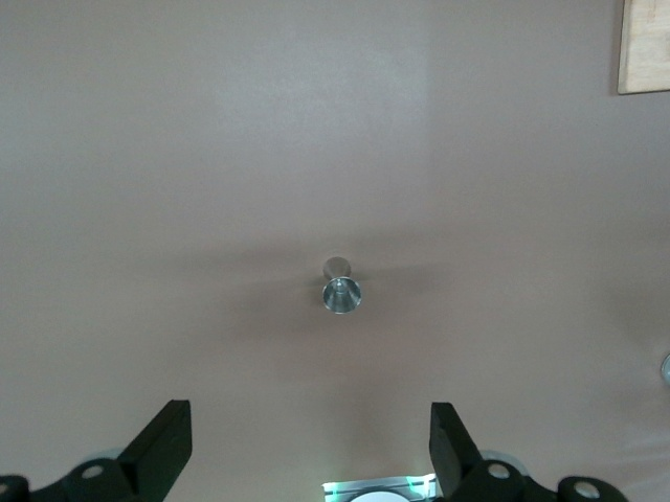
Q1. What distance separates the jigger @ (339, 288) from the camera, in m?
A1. Roughly 0.505 meters.

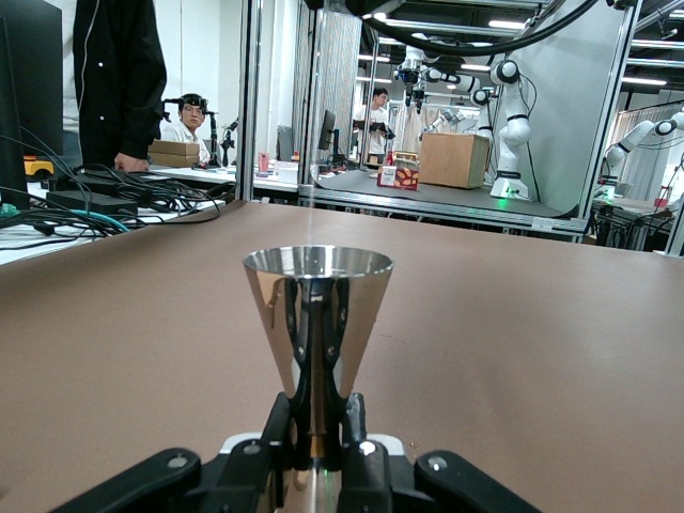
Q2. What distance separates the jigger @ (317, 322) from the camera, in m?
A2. Roughly 0.108 meters.

